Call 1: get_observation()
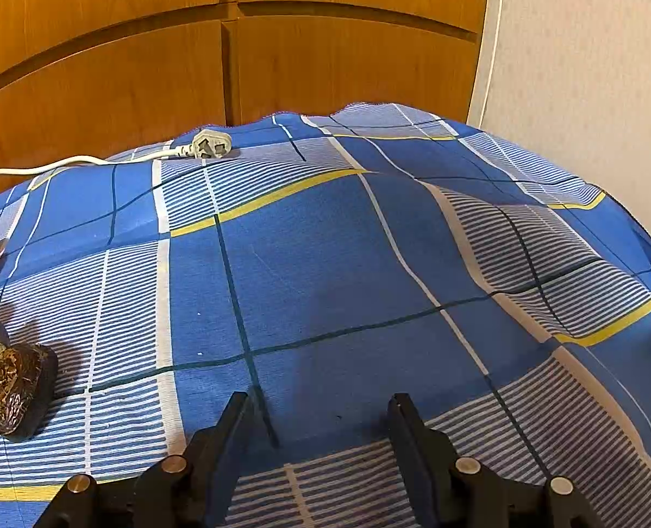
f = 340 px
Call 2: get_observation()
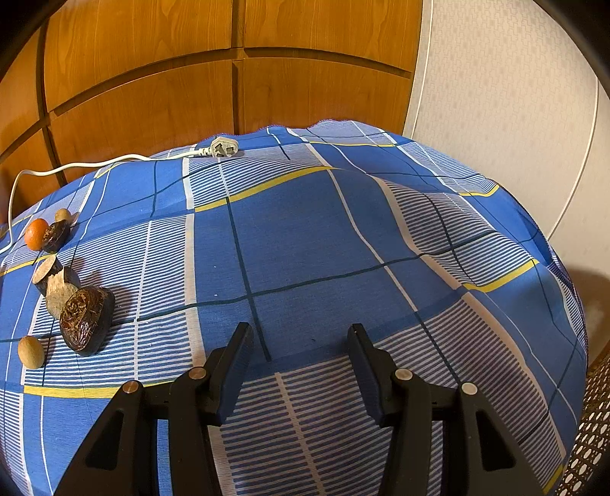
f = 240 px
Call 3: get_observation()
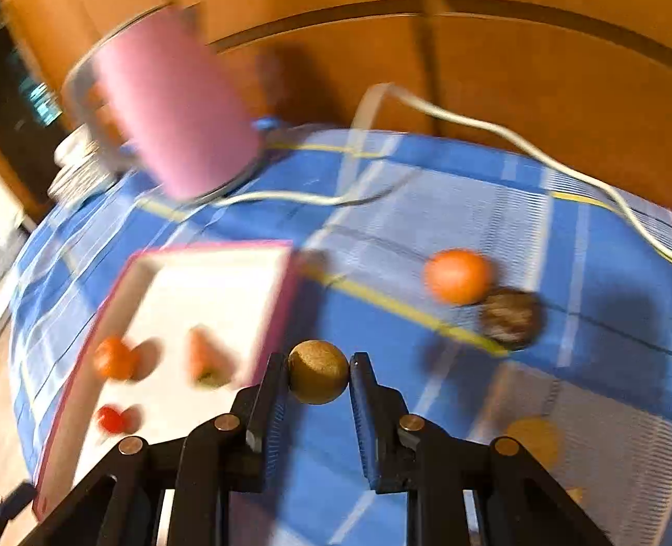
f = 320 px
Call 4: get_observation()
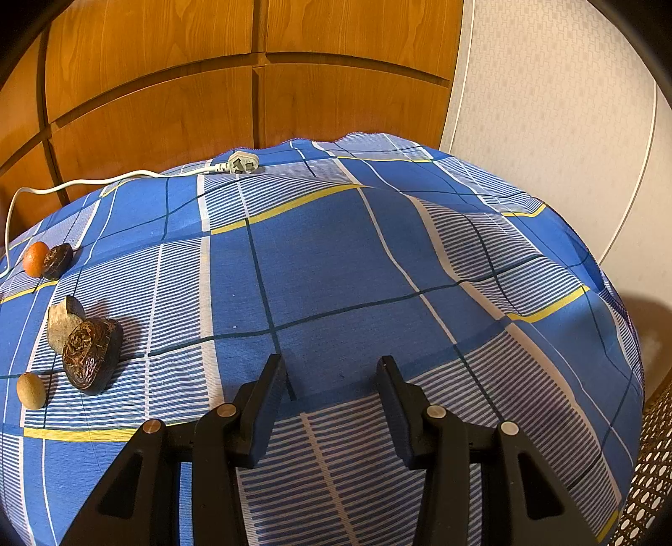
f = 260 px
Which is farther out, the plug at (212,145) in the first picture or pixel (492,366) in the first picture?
plug at (212,145) in the first picture

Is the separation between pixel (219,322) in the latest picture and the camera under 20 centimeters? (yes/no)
yes

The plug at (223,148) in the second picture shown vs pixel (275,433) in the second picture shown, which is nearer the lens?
pixel (275,433) in the second picture shown

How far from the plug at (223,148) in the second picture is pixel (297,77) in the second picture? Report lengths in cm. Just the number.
21.7

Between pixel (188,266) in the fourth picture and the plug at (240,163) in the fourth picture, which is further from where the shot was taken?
plug at (240,163) in the fourth picture

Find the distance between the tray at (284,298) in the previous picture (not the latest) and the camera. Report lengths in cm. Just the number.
21.9

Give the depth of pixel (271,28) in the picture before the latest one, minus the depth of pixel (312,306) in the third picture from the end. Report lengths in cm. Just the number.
18.6

